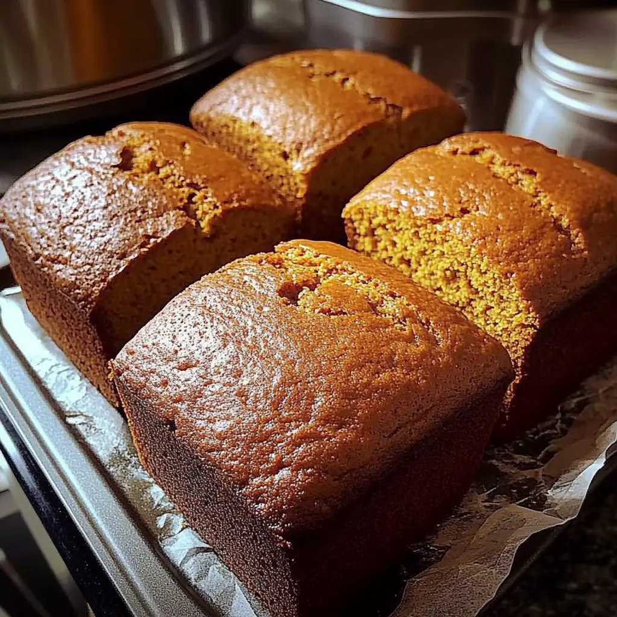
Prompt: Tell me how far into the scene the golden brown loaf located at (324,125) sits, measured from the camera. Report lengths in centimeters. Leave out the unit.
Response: 50.5

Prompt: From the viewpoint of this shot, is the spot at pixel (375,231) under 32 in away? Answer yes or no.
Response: Yes

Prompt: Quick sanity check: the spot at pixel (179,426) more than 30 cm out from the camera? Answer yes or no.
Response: Yes

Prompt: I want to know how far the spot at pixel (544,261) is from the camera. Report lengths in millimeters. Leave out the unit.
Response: 439

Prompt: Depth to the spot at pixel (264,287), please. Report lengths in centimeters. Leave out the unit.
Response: 41.9

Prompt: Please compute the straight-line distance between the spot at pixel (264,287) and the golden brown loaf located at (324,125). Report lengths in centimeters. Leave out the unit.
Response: 11.7

